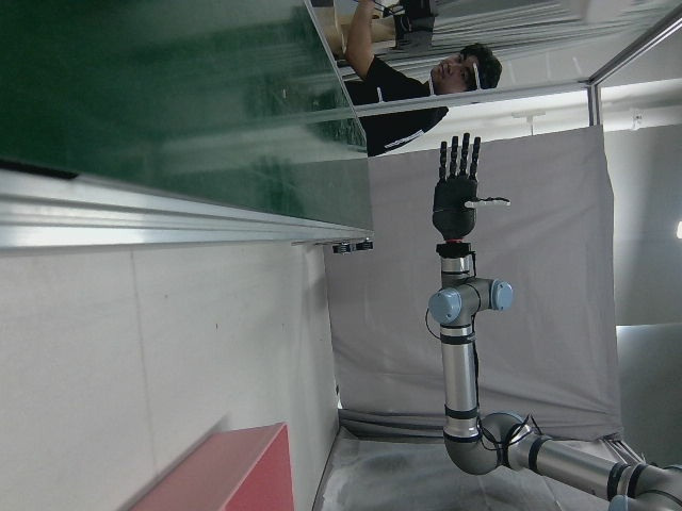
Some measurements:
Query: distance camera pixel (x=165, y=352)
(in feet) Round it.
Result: About 2 ft.
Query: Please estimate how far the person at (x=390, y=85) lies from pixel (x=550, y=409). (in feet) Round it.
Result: About 4 ft.
